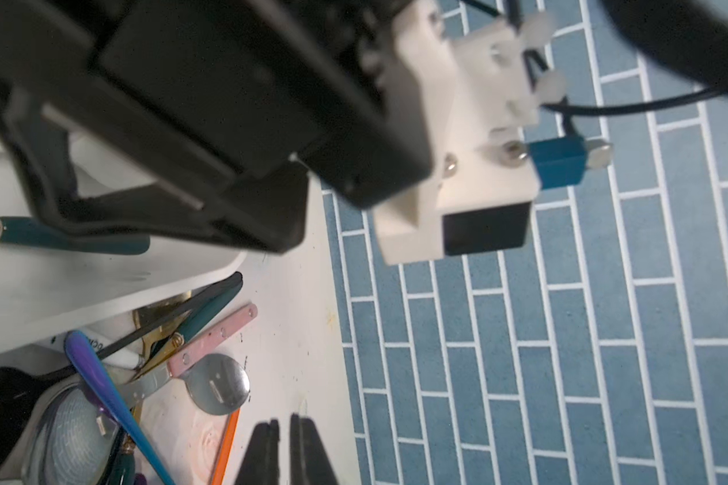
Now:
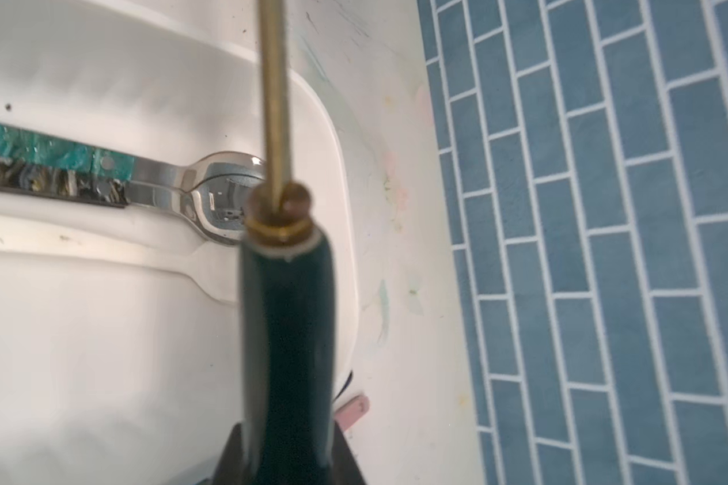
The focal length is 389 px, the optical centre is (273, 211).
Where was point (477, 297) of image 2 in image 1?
[343, 234]
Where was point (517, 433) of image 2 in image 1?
[373, 342]
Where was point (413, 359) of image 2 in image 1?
[293, 282]
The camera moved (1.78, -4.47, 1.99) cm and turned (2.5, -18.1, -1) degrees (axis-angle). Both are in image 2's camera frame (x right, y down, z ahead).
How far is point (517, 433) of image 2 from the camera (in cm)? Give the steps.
Same point in image 1: (373, 342)
Lens distortion: small, but non-square pixels can throw off triangulation
Estimated depth ≈ 47.3 cm
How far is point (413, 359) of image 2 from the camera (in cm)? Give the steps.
Same point in image 1: (293, 282)
Lens distortion: small, but non-square pixels can throw off triangulation
Estimated depth ≈ 41.0 cm
